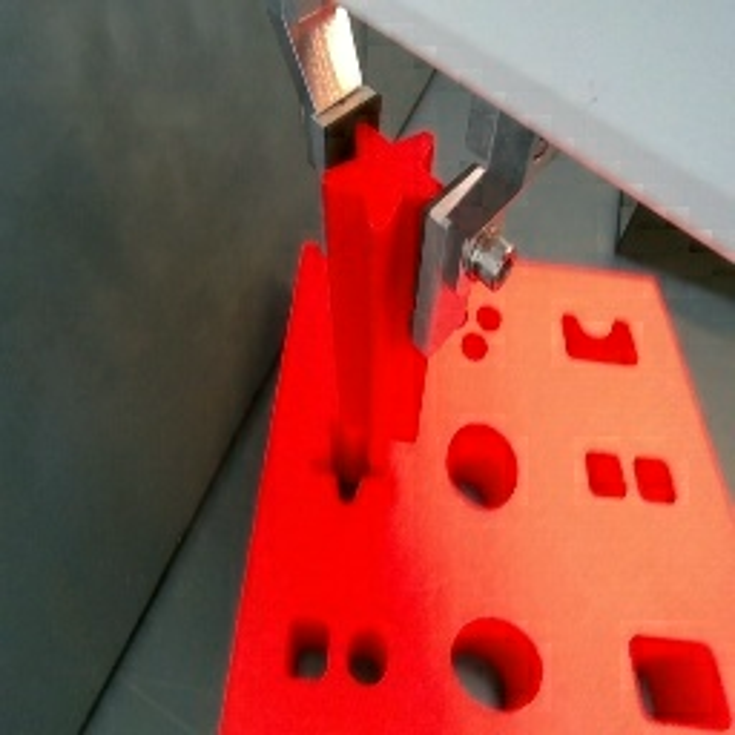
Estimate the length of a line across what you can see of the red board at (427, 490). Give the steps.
Real size: about 22.8 cm
Edges: (262, 490), (724, 490)
Size in the image = 724 - 262 = 462 px
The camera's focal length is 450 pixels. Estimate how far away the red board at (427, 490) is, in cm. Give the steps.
Depth = focal length * real size / size in the image = 450 * 22.8 / 462 = 22.2 cm
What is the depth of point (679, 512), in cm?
21.6
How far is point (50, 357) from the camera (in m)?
0.211
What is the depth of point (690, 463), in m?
0.228
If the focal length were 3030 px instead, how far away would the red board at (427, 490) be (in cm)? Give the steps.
Depth = focal length * real size / size in the image = 3030 * 22.8 / 462 = 149.5 cm
